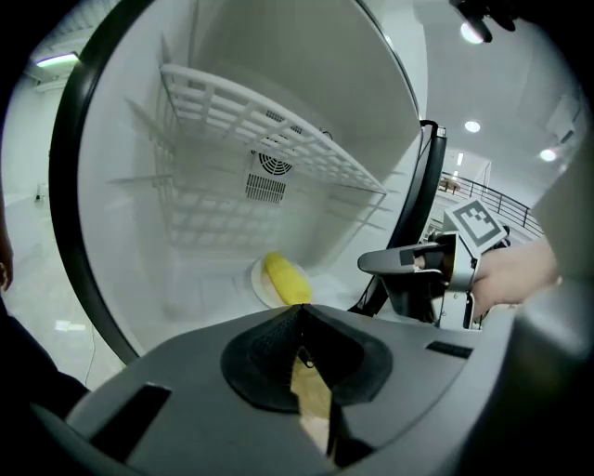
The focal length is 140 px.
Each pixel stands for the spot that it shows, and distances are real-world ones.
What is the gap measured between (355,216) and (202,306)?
350mm

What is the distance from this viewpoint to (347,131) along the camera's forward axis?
0.972 ft

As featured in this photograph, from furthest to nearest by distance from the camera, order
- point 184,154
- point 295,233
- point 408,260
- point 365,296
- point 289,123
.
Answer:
point 295,233, point 365,296, point 184,154, point 408,260, point 289,123

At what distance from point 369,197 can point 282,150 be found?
213 millimetres

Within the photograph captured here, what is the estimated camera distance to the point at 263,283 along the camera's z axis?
0.275 meters

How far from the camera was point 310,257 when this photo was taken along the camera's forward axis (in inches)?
16.48

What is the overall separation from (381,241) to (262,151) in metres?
0.292

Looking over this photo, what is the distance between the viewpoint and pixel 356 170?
0.182 m

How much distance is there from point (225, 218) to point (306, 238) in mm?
234

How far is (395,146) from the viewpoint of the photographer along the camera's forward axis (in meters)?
0.233

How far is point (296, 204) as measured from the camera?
346mm

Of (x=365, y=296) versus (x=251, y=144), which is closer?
(x=251, y=144)

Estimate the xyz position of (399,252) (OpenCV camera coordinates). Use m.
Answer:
(0.122, 0.017, 0.146)

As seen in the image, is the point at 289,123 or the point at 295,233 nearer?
the point at 289,123

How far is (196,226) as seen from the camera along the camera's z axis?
0.226 m

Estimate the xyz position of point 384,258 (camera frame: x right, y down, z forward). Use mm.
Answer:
(108, 26, 157)

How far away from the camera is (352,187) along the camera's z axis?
0.320 meters

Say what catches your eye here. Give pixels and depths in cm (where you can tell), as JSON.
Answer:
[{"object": "corn", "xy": [287, 279]}, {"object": "small white plate", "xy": [258, 283], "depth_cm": 27.2}]
